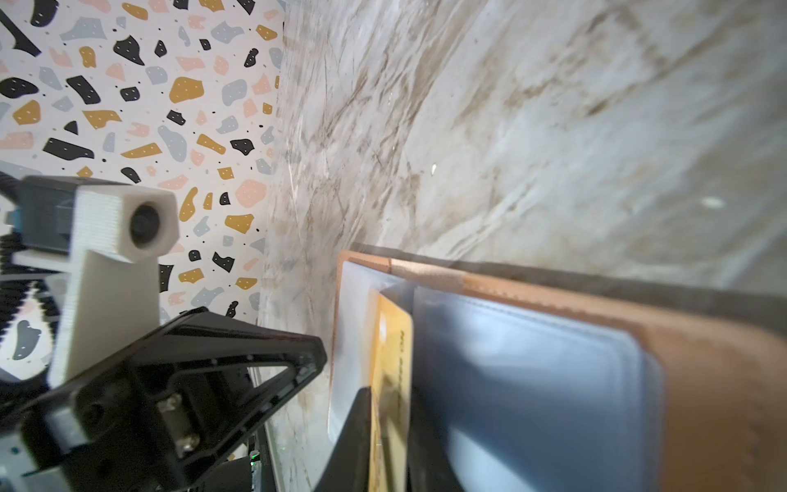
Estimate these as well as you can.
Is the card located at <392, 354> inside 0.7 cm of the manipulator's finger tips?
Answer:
No
